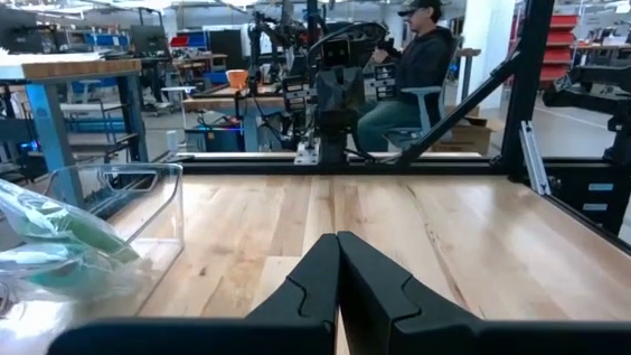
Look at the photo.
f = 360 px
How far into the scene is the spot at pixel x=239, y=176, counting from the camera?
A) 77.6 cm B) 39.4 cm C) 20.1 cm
A
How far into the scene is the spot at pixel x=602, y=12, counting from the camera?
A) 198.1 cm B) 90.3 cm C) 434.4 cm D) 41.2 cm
C
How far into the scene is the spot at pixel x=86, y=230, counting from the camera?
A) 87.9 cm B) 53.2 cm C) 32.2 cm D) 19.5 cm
C
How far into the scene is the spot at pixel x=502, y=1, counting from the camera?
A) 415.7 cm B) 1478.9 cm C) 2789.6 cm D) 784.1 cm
A
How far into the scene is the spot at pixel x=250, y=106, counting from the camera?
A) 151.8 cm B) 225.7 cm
B
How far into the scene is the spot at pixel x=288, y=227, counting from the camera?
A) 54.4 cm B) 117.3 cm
A
